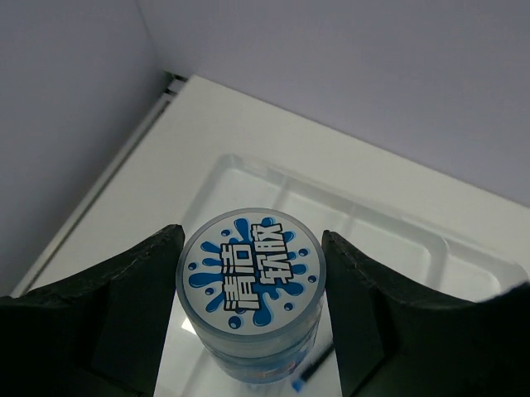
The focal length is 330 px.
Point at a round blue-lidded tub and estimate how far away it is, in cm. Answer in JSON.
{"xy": [251, 270], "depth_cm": 13.0}
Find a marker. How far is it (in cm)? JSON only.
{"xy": [308, 372], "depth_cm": 30.5}
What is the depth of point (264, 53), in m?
0.368
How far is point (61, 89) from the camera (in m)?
0.337
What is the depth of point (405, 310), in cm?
6.2
